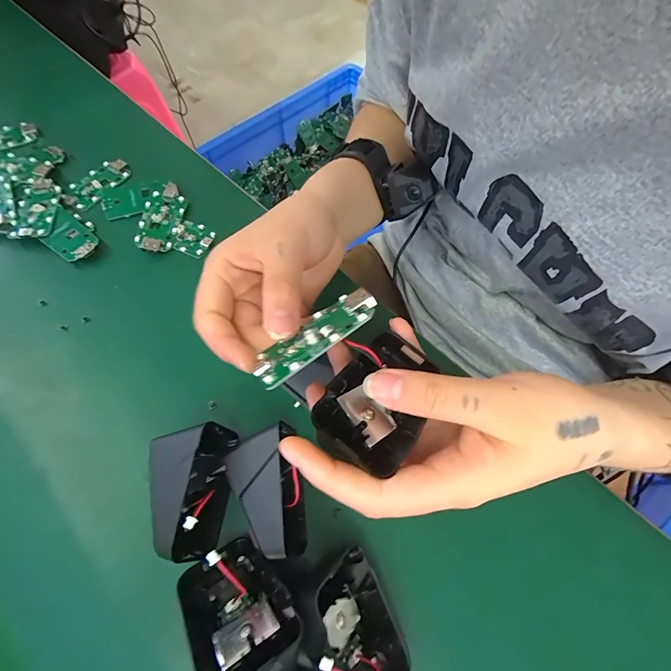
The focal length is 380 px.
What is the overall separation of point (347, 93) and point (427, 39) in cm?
77.7

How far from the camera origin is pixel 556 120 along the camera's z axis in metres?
0.182

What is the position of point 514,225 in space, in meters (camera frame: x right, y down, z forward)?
(0.115, -0.071, 0.241)

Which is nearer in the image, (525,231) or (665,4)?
(665,4)

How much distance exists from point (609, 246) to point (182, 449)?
9.93 inches

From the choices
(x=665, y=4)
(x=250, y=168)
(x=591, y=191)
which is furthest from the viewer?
(x=250, y=168)

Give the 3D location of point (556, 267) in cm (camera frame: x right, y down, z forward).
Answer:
(13.6, -4.2, 23.1)

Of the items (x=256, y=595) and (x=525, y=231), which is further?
(x=525, y=231)

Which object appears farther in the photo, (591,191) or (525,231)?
(525,231)

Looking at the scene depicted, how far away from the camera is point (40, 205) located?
1.043ft

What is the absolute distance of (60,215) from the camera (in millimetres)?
316

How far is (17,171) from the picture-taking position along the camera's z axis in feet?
1.107

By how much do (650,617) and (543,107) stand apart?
0.326 m

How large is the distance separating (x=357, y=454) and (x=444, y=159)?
214mm

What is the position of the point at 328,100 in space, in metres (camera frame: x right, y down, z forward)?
(-0.016, -0.552, 0.881)

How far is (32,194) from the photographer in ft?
1.064

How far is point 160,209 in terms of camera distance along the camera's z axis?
1.076 feet

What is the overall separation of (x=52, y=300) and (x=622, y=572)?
47.4 centimetres

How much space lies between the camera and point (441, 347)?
0.369 meters

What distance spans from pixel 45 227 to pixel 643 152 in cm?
40.1

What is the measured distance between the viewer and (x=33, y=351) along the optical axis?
266mm

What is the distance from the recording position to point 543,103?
0.185 meters

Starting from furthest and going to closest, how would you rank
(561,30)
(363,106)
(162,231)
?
(363,106), (162,231), (561,30)
